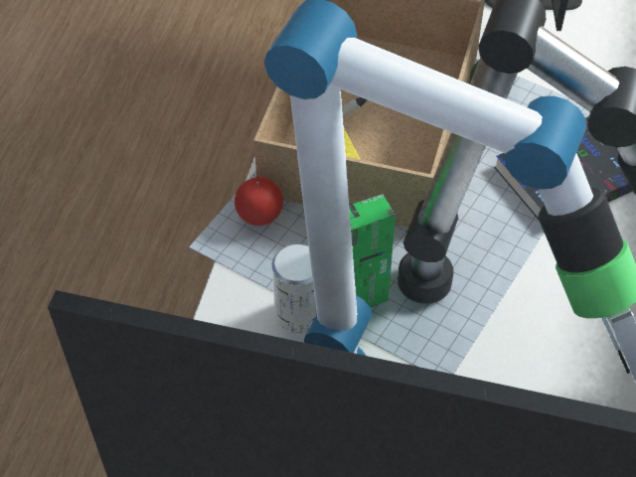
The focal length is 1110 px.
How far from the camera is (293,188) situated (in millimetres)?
1637

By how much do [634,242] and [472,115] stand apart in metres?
0.65

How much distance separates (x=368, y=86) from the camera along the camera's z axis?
103.0 cm

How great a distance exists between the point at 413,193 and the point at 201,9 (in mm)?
1838

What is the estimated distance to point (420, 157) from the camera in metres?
1.71

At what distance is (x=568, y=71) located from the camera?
3.793 ft

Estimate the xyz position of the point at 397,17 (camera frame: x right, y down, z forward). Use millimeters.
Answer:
(129, -362, 1823)

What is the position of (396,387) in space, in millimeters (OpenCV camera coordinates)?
(70, 133, 996)

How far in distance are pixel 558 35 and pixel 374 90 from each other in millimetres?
947

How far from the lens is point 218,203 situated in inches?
110.10

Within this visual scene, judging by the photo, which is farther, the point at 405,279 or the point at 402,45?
the point at 402,45

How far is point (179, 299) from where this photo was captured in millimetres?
2619

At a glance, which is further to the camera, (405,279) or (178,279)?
(178,279)

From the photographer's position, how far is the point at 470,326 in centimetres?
152.8

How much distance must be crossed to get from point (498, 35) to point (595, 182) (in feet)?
1.87

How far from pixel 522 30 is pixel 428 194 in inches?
12.57

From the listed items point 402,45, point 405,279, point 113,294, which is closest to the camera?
point 405,279

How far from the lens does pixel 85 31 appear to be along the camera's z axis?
3.19 meters

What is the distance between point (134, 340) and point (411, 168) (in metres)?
0.75

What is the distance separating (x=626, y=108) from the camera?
3.737ft

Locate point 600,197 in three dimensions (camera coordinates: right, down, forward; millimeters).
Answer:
(282, -41, 1109)

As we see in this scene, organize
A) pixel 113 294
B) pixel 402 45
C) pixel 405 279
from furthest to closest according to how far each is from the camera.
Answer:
pixel 113 294 > pixel 402 45 > pixel 405 279

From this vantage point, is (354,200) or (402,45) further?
(402,45)
